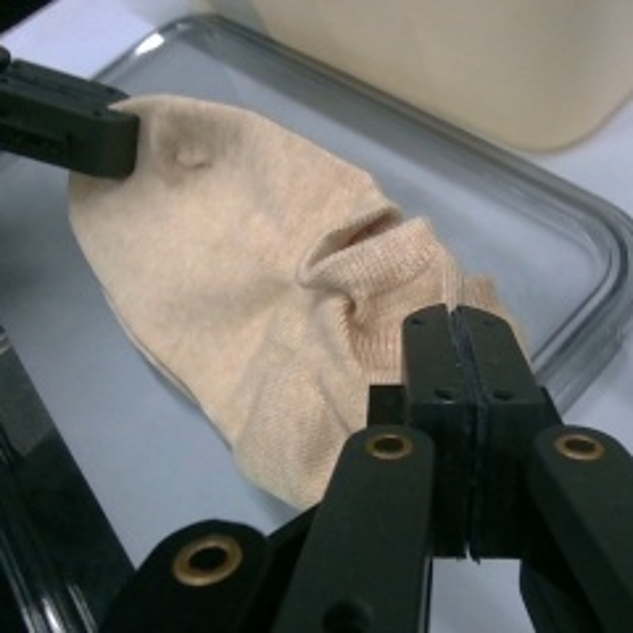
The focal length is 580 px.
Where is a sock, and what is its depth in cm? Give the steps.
Location: (241, 288)
Edge pixels: (153, 364), (355, 168)
Span in the image = √((355 − 153)² + (364 − 168)²) = 281 px
Real span ≈ 8.8 cm
Distance from the camera = focal length × real span / span in the image = 580 × 8.8 / 281 = 18.2 cm
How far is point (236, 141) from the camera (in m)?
0.181
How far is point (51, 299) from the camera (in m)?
0.230
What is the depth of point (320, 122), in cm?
24.3
